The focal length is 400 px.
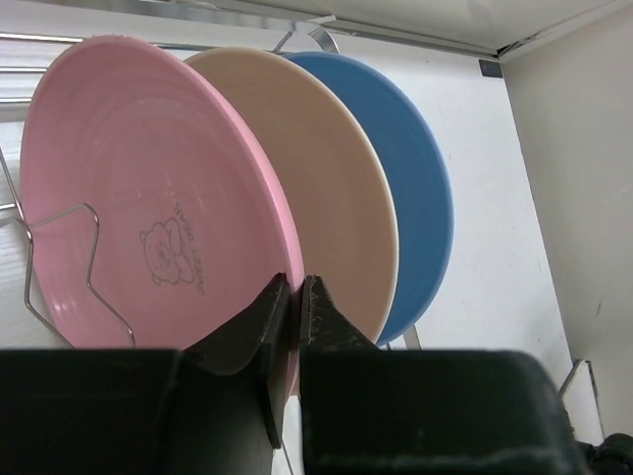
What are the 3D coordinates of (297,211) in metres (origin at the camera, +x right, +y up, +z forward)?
(-0.010, 0.013, 0.204)

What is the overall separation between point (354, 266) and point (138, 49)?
0.133 meters

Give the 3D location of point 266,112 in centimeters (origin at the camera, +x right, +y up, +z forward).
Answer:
(-2.5, 6.2, 20.0)

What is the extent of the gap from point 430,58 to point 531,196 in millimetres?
423

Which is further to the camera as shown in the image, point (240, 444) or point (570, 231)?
point (570, 231)

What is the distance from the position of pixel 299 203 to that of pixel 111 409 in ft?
0.573

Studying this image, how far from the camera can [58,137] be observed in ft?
0.681

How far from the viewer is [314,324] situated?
0.094 meters

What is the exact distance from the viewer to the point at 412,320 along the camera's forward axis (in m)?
0.241

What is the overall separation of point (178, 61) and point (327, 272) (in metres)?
0.114

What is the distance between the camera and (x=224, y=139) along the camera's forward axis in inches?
5.99

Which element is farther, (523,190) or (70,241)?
(523,190)

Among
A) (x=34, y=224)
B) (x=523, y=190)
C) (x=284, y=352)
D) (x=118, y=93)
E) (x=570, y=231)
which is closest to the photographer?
(x=284, y=352)

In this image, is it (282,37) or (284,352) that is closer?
(284,352)

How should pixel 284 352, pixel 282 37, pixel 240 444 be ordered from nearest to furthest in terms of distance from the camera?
1. pixel 240 444
2. pixel 284 352
3. pixel 282 37

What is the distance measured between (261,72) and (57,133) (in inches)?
4.42

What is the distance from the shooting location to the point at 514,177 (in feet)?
2.673

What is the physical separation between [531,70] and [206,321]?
992mm

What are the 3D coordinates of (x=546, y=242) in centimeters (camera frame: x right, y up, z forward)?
(55.7, -1.1, 96.5)

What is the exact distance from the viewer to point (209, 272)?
0.585 feet

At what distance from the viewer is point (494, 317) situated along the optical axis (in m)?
0.676

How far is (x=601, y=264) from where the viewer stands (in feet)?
2.943

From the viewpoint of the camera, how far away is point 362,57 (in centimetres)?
52.2
